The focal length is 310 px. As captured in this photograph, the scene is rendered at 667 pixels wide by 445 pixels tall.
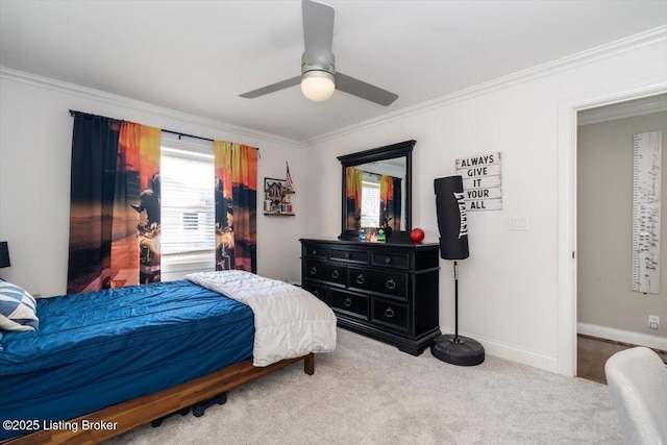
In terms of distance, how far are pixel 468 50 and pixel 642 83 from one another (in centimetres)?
124

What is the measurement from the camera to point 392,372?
8.55 feet

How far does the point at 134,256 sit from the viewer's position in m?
3.29

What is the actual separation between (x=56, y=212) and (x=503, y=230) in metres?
4.20

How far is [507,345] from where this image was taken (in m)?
2.88

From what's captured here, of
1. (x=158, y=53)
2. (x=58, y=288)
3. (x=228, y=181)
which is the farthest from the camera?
(x=228, y=181)

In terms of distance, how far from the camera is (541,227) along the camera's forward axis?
106 inches

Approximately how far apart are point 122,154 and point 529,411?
4.17 meters

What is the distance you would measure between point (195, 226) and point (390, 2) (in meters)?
3.16

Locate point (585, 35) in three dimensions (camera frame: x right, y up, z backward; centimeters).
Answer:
(179, 132, -222)

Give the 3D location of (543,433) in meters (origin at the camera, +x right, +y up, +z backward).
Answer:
(1.24, -1.24, -1.85)

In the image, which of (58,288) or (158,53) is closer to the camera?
(158,53)

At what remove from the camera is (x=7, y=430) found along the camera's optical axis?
1.40m

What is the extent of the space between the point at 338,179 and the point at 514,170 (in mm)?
2264

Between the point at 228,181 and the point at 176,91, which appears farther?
the point at 228,181

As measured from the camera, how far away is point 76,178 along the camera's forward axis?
2994mm

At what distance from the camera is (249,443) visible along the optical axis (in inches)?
69.8

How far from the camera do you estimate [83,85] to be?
3.01 m

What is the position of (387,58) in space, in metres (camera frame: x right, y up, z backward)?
(0.43, 1.32, -2.53)

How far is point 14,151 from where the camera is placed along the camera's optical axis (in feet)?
9.09

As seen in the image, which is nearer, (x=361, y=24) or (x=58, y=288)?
(x=361, y=24)

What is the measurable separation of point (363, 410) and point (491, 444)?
76 cm

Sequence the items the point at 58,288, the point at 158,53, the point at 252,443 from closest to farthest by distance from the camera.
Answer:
the point at 252,443
the point at 158,53
the point at 58,288
